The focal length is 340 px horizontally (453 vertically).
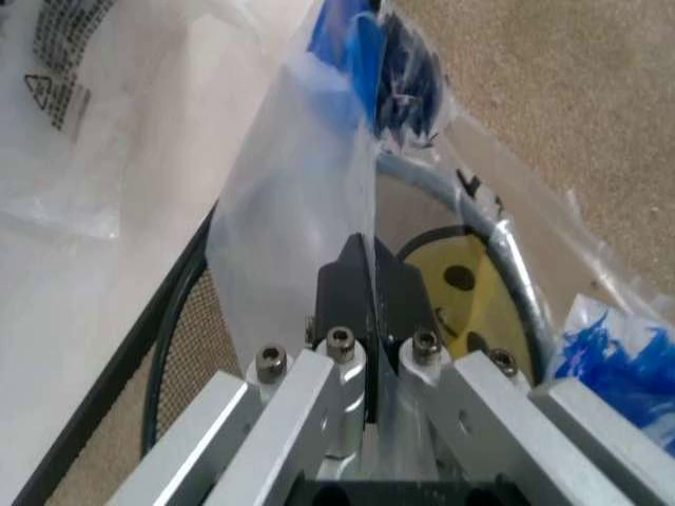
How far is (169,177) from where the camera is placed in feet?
1.362

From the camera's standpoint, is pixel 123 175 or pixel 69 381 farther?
pixel 69 381

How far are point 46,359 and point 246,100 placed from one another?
0.344 meters

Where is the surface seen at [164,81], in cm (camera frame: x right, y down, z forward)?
(-17.6, -13.5, 35.1)

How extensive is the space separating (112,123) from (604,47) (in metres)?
0.559

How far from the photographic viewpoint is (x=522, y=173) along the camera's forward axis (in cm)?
42.2

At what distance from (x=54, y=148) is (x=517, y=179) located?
0.474 m

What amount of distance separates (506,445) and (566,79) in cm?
48.1

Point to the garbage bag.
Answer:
(301,169)

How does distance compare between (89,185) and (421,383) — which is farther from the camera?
(89,185)

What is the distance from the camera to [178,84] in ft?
1.200

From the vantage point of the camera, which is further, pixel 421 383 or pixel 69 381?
pixel 69 381

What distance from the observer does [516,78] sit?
447mm

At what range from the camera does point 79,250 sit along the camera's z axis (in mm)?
380

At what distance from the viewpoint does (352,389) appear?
3.66 inches

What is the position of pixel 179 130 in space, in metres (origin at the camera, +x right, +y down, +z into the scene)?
(-0.179, -0.109, 0.394)

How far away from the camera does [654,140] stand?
0.383 metres

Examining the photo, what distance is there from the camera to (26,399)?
426 millimetres
